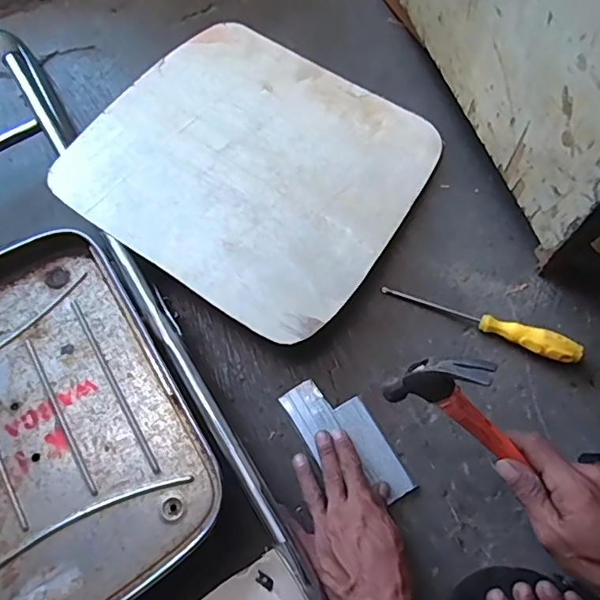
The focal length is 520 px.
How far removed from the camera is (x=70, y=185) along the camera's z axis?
59.8 cm

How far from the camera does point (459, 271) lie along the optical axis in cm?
61.3

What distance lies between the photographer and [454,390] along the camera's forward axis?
42.6cm

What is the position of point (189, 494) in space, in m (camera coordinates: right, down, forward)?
(-0.106, 0.186, 0.495)

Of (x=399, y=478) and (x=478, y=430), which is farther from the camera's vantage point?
(x=399, y=478)

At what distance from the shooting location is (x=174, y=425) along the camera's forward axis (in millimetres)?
521

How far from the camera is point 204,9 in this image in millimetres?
755

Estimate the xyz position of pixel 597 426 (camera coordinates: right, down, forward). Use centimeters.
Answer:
(31.6, 13.5, 55.2)

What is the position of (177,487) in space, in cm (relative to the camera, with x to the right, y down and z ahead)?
(-11.8, 18.0, 49.9)

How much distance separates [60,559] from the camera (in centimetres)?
47.8

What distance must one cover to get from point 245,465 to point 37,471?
0.207 meters

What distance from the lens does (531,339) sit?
558mm

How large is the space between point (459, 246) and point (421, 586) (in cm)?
37.1

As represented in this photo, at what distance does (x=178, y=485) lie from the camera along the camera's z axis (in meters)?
0.499

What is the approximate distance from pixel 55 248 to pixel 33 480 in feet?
0.856

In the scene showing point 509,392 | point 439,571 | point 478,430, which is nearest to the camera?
point 478,430

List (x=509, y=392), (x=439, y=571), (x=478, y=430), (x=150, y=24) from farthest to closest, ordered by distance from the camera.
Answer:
(x=150, y=24) → (x=509, y=392) → (x=439, y=571) → (x=478, y=430)

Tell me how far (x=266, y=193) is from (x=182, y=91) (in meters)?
0.184

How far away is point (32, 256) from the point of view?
60.8cm

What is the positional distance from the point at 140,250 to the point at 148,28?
390 mm

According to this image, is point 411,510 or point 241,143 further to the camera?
point 241,143

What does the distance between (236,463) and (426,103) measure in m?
0.499

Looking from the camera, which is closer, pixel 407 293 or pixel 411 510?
pixel 411 510
